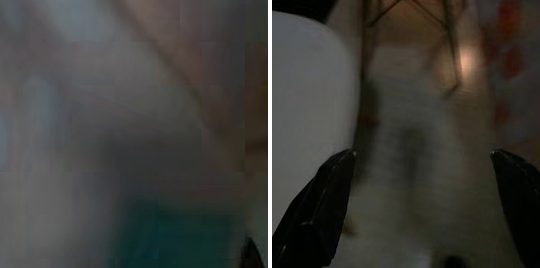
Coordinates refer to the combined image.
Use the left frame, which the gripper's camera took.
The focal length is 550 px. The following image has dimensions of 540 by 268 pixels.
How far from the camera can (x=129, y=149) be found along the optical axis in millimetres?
76

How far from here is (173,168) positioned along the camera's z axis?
2.97 inches

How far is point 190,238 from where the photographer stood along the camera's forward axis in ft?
0.24

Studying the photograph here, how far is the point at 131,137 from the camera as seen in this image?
0.258 feet
